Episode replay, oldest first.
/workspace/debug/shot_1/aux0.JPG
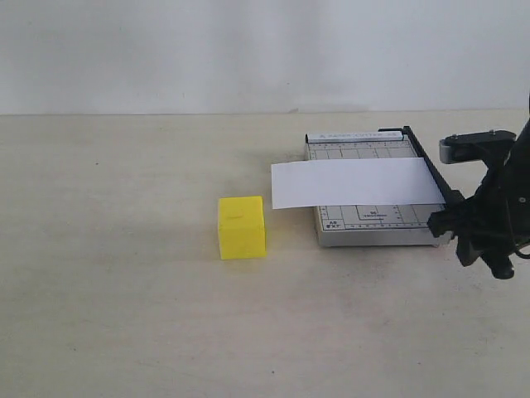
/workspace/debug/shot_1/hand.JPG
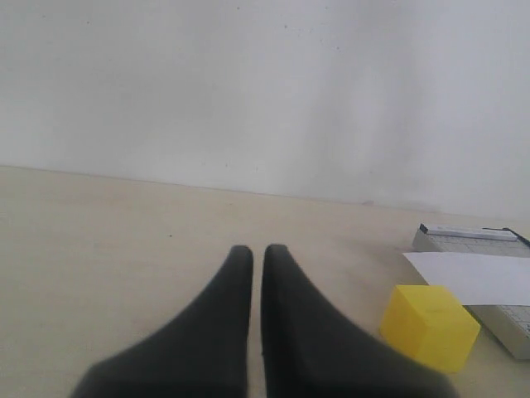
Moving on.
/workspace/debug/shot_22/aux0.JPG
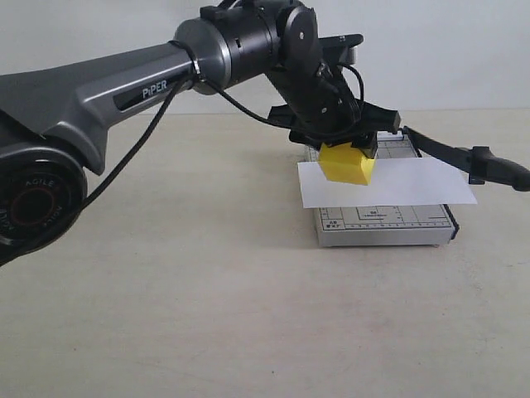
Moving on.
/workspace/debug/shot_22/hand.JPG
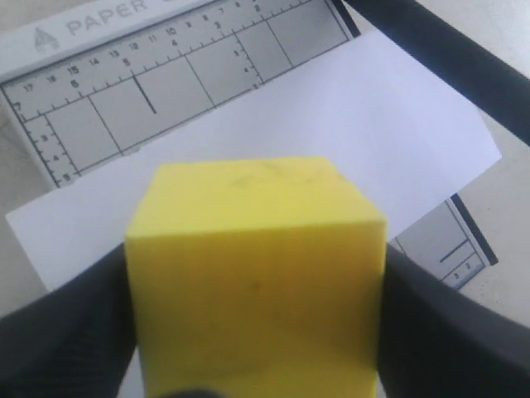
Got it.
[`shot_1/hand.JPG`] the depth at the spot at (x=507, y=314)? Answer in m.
0.464 m
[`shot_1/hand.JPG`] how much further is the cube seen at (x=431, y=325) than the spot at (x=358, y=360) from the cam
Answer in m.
0.320 m
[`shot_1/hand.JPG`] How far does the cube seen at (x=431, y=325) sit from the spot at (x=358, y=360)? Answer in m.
0.366 m
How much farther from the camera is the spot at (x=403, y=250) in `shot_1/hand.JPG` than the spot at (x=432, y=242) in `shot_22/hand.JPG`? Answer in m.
0.404 m
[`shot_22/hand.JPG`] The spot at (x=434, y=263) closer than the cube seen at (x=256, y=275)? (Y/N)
N
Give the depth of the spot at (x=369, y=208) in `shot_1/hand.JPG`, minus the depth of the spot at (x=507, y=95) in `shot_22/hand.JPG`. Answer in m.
0.581 m
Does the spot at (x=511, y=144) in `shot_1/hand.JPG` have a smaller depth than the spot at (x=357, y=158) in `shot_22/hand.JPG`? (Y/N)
N
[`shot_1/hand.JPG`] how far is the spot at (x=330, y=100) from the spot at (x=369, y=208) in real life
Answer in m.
0.220 m
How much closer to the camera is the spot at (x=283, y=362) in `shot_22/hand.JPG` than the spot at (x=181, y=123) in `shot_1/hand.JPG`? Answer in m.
0.565 m
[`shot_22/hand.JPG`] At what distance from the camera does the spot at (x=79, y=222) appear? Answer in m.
0.183 m
